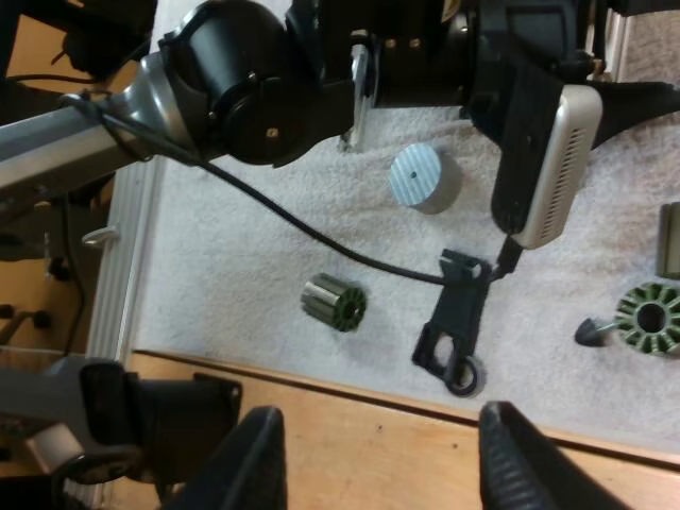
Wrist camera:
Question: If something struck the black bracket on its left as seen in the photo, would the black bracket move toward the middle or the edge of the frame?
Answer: The edge.

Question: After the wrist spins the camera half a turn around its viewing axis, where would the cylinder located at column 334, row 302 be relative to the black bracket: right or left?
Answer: Right.

